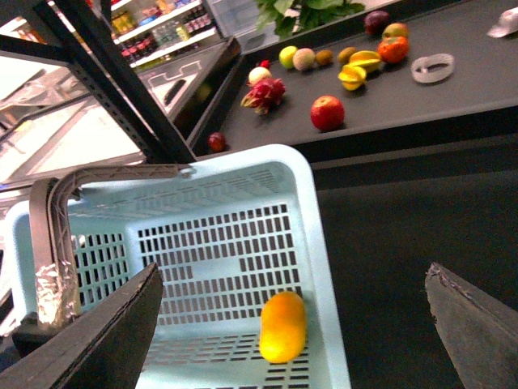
So how far away from us is the basket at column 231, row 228 in this picture?
53.8cm
sideways move needed to align with the basket?
Left by 5.6cm
